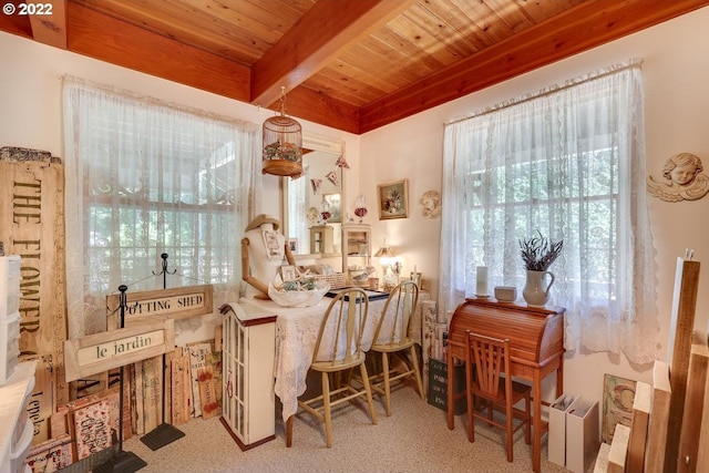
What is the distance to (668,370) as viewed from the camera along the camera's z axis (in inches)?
44.3

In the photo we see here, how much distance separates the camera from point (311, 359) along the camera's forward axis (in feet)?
6.89

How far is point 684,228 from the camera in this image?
1.77m

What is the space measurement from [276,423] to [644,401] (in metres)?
2.12

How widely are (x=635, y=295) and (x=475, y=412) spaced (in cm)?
131

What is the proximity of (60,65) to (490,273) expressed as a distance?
315cm

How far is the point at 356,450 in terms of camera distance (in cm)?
202

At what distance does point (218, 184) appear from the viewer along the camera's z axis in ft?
8.35

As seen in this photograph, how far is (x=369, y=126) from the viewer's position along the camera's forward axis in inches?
140

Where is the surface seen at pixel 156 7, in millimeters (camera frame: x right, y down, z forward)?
(-1237, -1435, 2043)

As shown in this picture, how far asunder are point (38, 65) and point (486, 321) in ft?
10.4

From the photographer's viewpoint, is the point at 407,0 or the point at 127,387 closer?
the point at 407,0

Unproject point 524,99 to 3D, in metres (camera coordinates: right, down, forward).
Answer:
(1.21, -0.98, 2.32)

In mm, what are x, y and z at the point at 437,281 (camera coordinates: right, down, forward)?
(740, 408, 2930)

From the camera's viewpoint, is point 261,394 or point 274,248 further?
point 274,248

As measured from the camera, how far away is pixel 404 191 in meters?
3.18

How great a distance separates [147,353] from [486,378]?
79.5 inches

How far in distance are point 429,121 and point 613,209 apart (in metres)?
1.64

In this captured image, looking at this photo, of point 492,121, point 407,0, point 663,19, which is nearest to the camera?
point 407,0

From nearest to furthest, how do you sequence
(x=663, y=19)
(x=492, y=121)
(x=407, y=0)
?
(x=407, y=0)
(x=663, y=19)
(x=492, y=121)

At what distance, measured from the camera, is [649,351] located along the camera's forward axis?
72.3 inches

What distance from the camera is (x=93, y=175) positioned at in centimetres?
206

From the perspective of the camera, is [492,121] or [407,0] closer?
[407,0]
